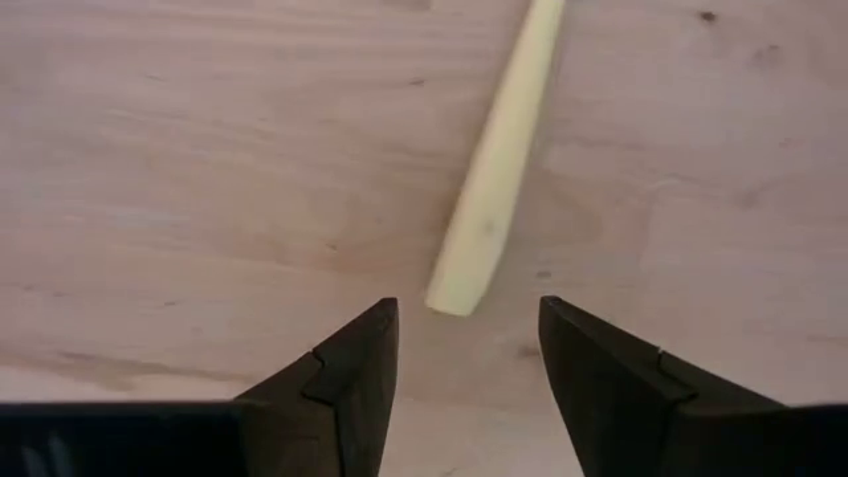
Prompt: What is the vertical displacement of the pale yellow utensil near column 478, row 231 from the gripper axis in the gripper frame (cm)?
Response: 0.5 centimetres up

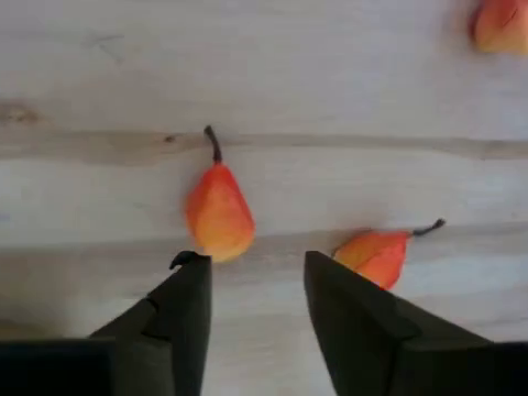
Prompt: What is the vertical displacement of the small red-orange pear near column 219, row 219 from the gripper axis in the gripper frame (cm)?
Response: 0.3 centimetres up

